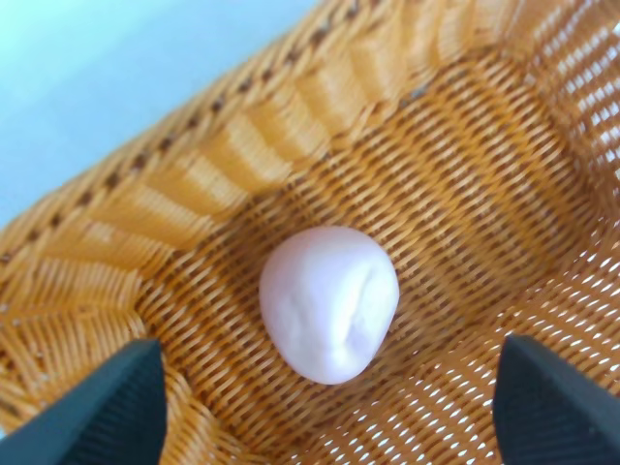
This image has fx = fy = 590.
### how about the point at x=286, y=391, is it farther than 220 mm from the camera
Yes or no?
Yes.

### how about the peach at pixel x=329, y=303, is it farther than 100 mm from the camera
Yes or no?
Yes.

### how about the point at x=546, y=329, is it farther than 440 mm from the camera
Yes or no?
No.

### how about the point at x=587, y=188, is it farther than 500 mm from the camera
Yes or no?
No.

